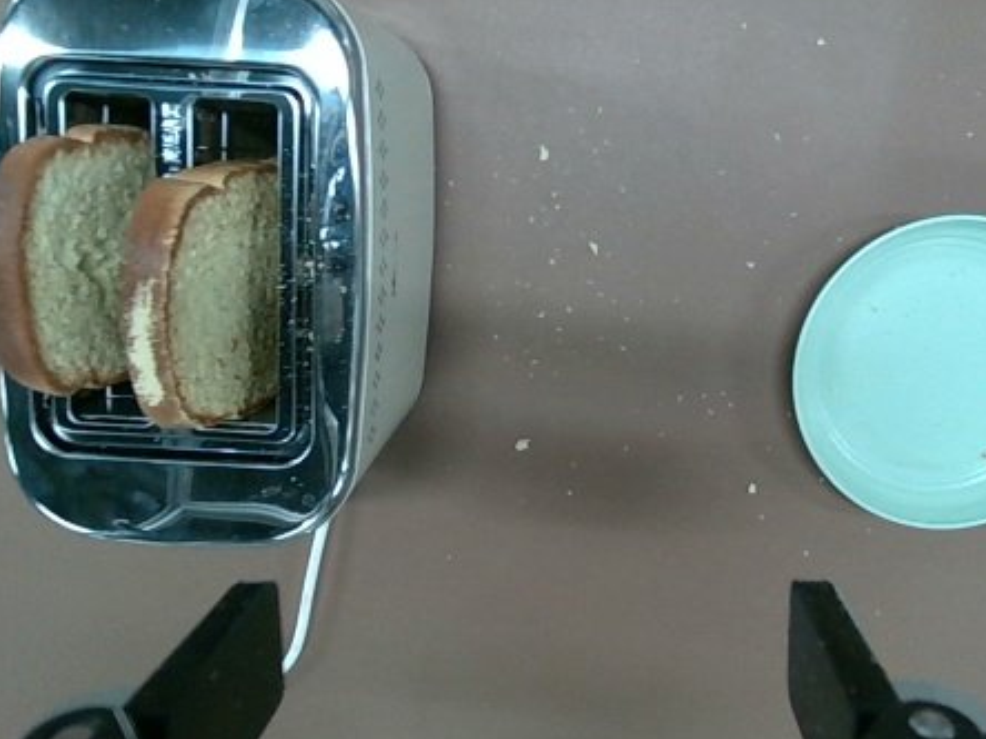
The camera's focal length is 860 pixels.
Q: To reach the toaster, which vertical direction in the picture must the slice travel?
A: up
Q: To get the slice over to the toaster, would it have to go right or left in the image?
A: right
Q: If the gripper travels 0.32 m the way it's pointing, do its fingertips pass the point level with the slice?
A: yep
